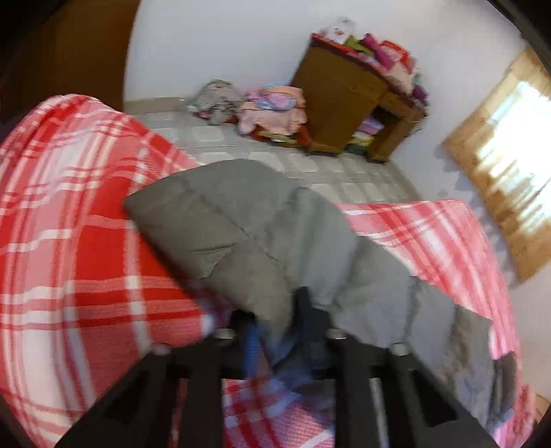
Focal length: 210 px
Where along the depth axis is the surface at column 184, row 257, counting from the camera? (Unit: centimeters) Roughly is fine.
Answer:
As far as I can tell, the surface at column 184, row 257 is 10 cm from the camera.
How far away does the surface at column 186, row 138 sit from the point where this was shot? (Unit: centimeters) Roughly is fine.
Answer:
The photo places the surface at column 186, row 138 at a depth of 102 cm.
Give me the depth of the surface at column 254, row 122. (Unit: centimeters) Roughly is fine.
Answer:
The estimated depth of the surface at column 254, row 122 from the camera is 115 cm.
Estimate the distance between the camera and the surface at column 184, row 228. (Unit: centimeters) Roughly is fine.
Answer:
The surface at column 184, row 228 sits 10 cm from the camera.
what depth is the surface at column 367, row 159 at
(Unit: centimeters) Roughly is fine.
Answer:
The photo places the surface at column 367, row 159 at a depth of 178 cm.
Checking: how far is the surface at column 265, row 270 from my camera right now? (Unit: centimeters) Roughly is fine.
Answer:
The estimated depth of the surface at column 265, row 270 from the camera is 11 cm.
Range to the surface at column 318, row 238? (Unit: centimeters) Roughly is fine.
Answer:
The range from the camera to the surface at column 318, row 238 is 13 cm.
